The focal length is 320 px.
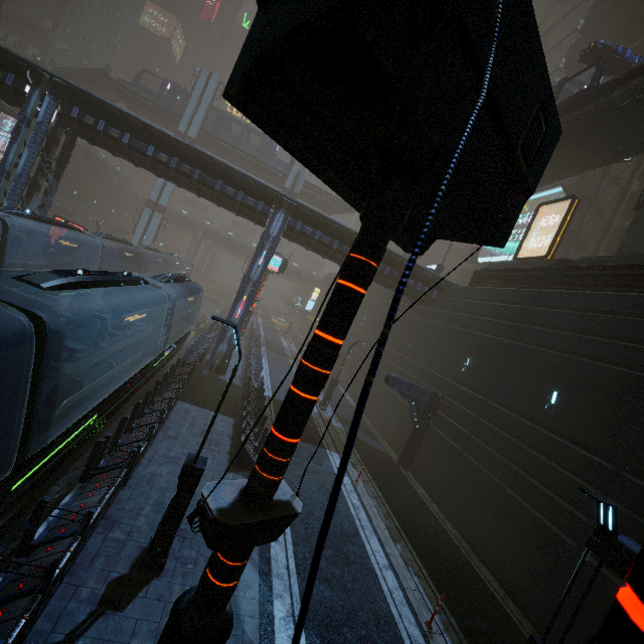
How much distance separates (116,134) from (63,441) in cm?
1783

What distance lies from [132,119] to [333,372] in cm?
2791

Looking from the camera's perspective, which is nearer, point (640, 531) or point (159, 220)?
point (640, 531)

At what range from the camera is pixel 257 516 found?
2576 millimetres

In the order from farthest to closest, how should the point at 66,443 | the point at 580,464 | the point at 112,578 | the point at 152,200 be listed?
the point at 152,200 > the point at 580,464 > the point at 66,443 > the point at 112,578

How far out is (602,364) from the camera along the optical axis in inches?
465

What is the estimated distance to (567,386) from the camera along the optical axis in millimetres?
12852

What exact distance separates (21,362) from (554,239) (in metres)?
22.6

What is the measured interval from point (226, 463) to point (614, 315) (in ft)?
51.6

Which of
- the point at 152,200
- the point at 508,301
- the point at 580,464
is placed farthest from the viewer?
the point at 152,200

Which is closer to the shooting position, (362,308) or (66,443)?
(66,443)

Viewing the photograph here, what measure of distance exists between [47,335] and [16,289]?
12.4 meters

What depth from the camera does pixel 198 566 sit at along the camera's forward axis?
7621 mm

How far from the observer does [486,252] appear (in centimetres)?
3784

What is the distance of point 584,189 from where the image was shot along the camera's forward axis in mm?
29797

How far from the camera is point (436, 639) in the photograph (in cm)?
849

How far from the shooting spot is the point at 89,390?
8.26 metres

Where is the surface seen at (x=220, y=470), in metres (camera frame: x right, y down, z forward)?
(-3.60, 5.29, 11.48)

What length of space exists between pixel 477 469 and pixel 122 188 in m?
65.9

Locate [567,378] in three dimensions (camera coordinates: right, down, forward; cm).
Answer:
(987, 229, 1298)

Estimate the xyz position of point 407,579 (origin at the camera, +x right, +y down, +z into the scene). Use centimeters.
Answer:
(270, 815, 1021)

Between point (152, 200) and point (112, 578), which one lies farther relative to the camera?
point (152, 200)

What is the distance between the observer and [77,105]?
17438 millimetres
